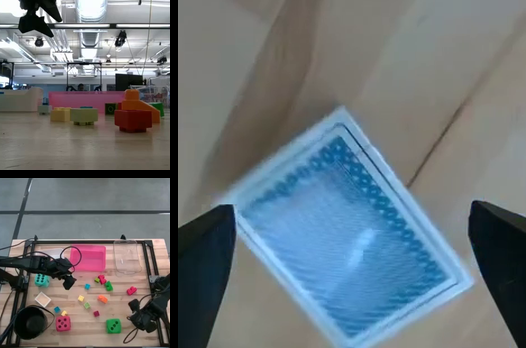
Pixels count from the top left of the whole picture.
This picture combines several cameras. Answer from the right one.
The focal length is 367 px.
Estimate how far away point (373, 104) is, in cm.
15.5
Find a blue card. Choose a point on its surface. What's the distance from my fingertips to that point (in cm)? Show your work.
Where the fingertips would meet: at (361, 223), depth ≈ 10.9 cm
Blue card: at (344, 231), depth ≈ 15.0 cm
Ahead = object depth - fingertip depth = 15.0 - 10.9 = 4.1 cm
Right of the fingertips ≈ -0.3 cm
Down from the fingertips ≈ 1.0 cm
Distance = sqrt(ahead^2 + right^2 + down^2) = sqrt(4.1^2 + (-0.3)^2 + 1.0^2) = 4.2 cm
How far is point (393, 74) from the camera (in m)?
0.151
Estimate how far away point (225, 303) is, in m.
0.182
